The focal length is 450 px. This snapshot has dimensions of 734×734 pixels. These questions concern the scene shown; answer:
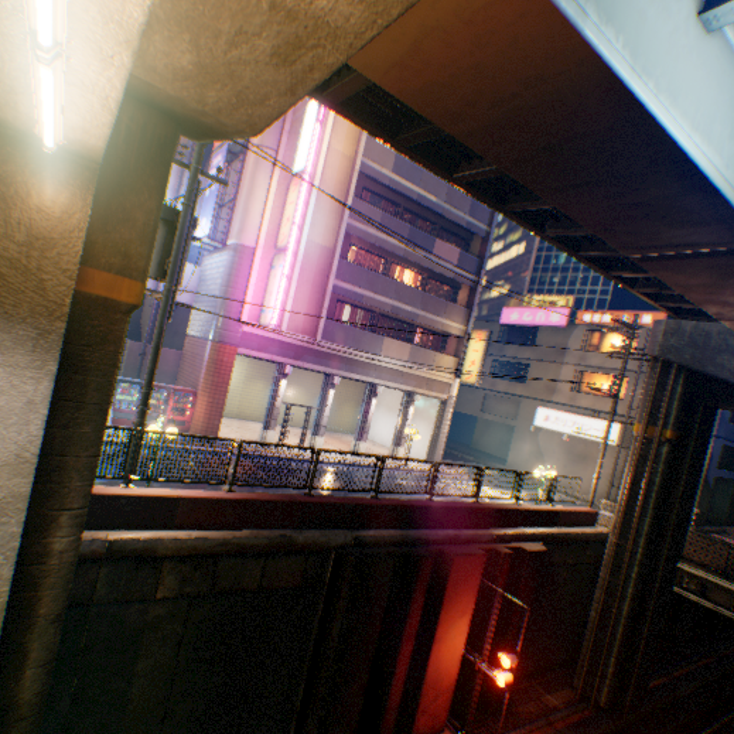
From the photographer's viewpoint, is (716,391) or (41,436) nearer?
(41,436)

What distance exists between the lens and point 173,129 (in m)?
6.68

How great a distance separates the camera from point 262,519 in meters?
10.9

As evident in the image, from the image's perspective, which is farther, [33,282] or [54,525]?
[54,525]

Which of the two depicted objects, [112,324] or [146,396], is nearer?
[112,324]

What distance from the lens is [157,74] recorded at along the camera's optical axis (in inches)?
182

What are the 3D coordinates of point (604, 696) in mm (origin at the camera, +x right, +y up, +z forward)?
(9198, -12828, 17460)

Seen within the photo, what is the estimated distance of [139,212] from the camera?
6459mm

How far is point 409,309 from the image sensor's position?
85.5 ft

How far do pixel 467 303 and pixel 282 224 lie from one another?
13.4 meters

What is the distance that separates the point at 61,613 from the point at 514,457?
33.7 m

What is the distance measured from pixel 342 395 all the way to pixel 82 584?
25086 mm

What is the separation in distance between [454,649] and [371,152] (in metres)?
22.1

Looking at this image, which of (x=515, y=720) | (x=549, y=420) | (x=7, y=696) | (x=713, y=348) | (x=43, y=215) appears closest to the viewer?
(x=43, y=215)

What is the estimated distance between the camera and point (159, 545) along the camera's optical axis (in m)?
9.17

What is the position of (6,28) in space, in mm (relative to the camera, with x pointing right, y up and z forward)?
(-2635, 2458, 3297)

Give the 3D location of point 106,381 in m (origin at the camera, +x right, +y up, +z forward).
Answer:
(-3.84, -0.22, 6.51)

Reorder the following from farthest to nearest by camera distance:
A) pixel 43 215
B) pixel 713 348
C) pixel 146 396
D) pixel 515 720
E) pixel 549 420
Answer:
pixel 549 420
pixel 713 348
pixel 515 720
pixel 146 396
pixel 43 215

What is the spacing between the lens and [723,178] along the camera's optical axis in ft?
20.1

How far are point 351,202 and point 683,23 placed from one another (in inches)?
744

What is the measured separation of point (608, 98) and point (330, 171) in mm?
19324

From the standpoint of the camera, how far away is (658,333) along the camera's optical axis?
18170mm

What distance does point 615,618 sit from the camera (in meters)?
17.7
